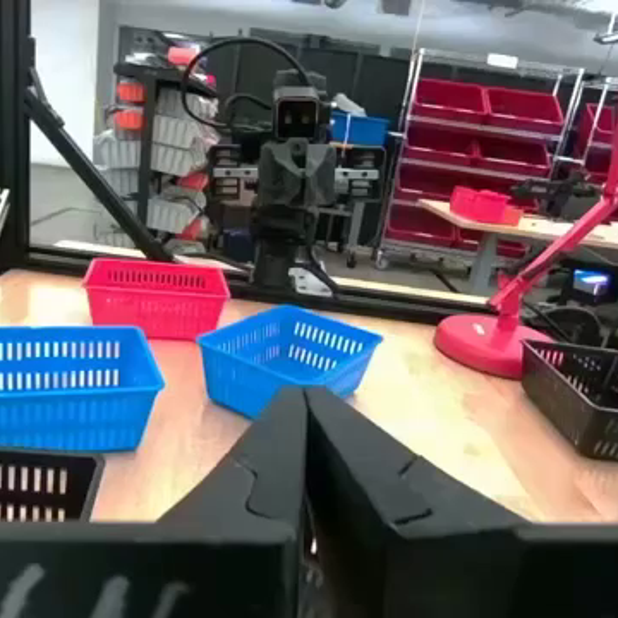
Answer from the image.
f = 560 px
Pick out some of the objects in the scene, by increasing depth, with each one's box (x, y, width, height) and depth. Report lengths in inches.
blue plastic basket: [197, 306, 186, 113]; 17.1 in
red plastic basket: [82, 258, 146, 82]; 22.4 in
red storage bin: [577, 103, 39, 53]; 145.3 in
red storage bin: [414, 79, 74, 45]; 147.9 in
red storage bin: [486, 88, 77, 46]; 147.9 in
red storage bin: [476, 139, 75, 38]; 150.3 in
red storage bin: [403, 125, 76, 42]; 151.4 in
red storage bin: [386, 191, 71, 56]; 160.7 in

